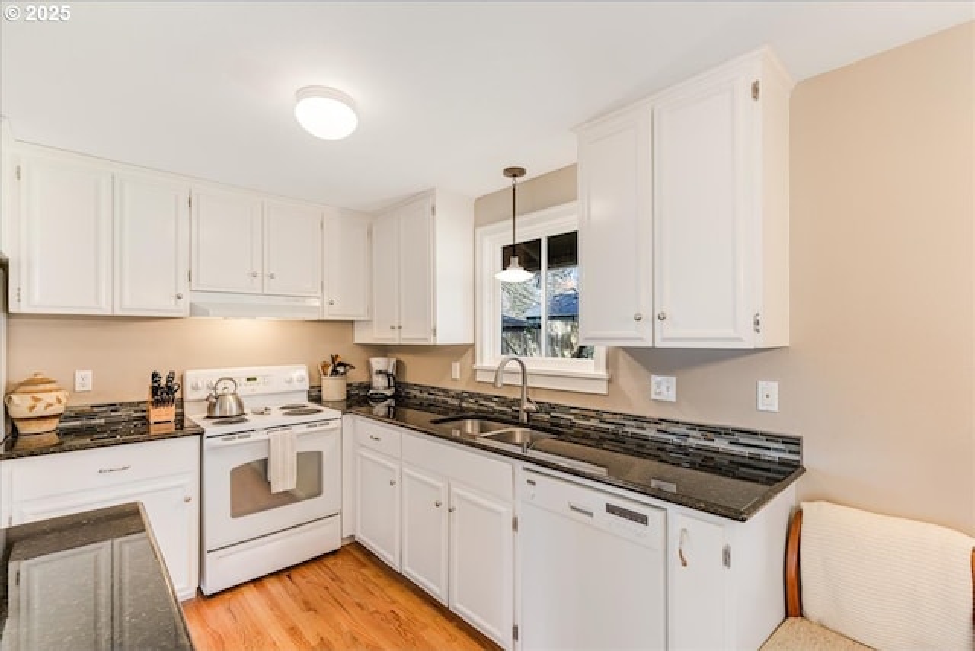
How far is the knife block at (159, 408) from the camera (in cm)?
254.8
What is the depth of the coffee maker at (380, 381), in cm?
358.4
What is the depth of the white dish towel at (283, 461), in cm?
262.5
